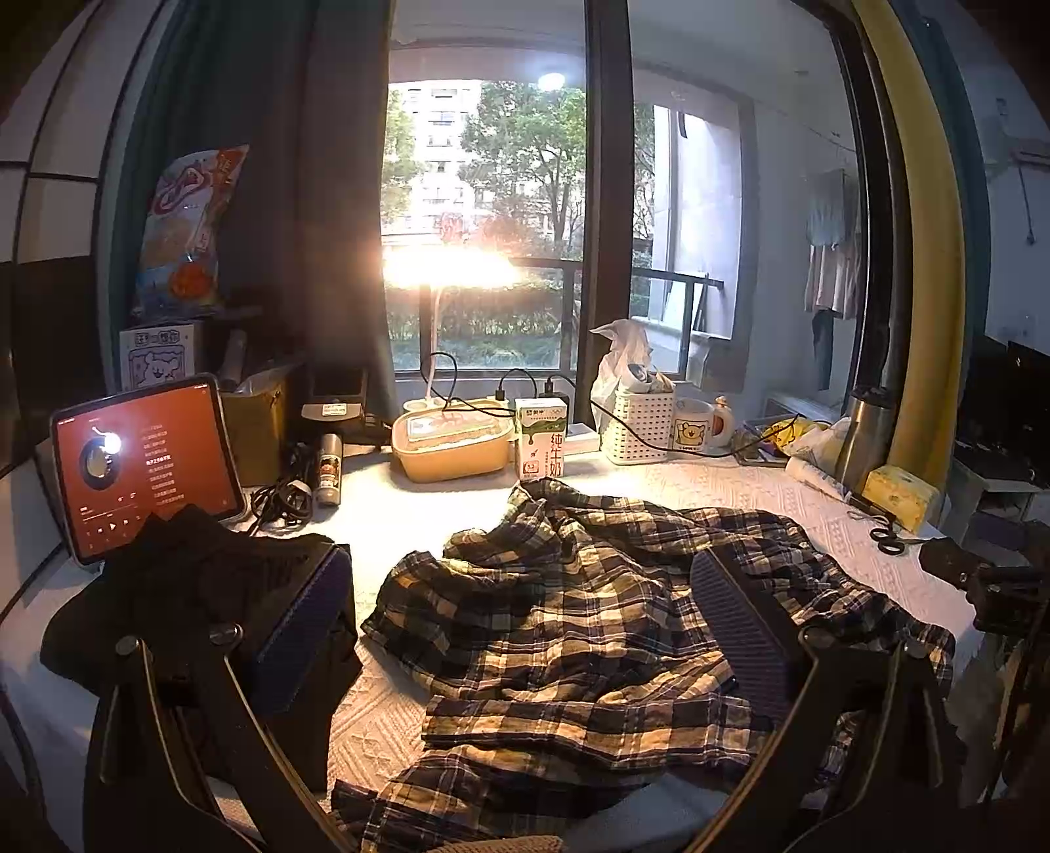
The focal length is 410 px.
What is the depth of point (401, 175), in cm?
62.1
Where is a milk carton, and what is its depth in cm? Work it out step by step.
Position in the image: (541, 422)
Opposite edges: (516, 439), (564, 439)
Span in the image = 564 − 516 = 48 px
Real span ≈ 6.8 cm
Depth = focal length × real span / span in the image = 410 × 6.8 / 48 = 58.1 cm
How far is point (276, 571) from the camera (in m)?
0.300
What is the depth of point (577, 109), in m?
0.596
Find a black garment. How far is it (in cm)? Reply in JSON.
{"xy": [188, 573], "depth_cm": 26.0}
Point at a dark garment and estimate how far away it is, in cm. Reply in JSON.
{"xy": [559, 641], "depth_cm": 26.6}
